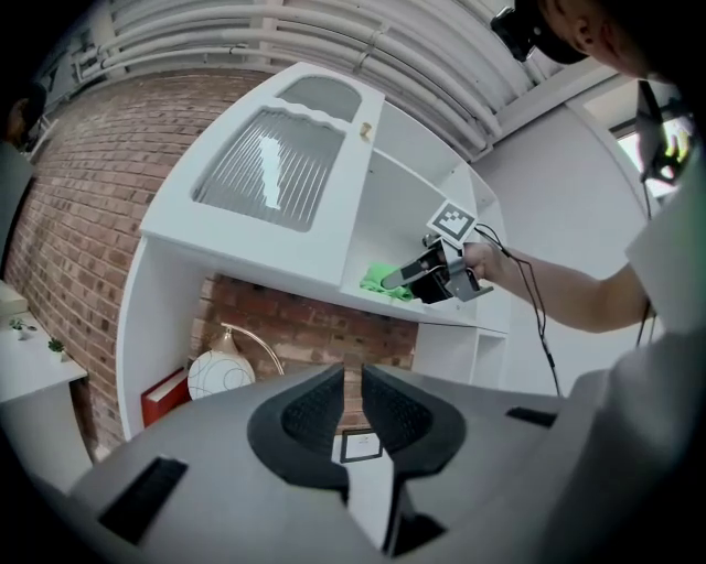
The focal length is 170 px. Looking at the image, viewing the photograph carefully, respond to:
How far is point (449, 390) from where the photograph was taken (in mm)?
63

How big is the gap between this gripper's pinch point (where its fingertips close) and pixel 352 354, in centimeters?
49.0

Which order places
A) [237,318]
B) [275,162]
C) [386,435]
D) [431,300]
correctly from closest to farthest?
[386,435] → [275,162] → [431,300] → [237,318]

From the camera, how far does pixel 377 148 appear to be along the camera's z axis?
0.562 meters

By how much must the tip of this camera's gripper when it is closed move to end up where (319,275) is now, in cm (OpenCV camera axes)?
(-5.2, -6.2, 10.3)

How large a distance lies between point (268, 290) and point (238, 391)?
0.464 metres

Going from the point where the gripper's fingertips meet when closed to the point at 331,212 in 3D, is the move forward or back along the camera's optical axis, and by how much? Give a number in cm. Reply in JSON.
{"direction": "forward", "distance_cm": 12.2}

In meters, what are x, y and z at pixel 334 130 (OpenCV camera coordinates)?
(-0.036, -0.305, 0.264)

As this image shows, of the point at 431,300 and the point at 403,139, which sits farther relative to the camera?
the point at 403,139

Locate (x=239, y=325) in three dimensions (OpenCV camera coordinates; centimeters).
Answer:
(-33.5, 12.8, 43.1)

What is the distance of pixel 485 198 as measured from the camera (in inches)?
25.43

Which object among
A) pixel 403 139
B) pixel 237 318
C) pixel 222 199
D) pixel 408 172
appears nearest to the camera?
pixel 222 199

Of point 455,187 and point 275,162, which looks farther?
point 455,187

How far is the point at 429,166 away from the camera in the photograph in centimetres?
59.1

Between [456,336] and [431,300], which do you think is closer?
[431,300]

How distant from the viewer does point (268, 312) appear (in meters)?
0.469

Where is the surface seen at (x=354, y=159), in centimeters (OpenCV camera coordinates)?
(0.3, -22.6, 26.4)

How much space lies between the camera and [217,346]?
0.839 feet

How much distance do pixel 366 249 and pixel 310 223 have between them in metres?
0.356

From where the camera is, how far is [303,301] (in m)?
0.514

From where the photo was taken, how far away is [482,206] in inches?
27.16

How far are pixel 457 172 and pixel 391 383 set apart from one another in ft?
2.636

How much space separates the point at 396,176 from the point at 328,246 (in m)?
0.299

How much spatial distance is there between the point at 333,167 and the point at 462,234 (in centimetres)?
23.4

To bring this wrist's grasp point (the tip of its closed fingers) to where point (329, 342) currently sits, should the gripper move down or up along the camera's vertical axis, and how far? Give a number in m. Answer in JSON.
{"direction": "down", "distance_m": 0.145}

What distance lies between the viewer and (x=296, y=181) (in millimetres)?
224

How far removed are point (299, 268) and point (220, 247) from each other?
104 millimetres
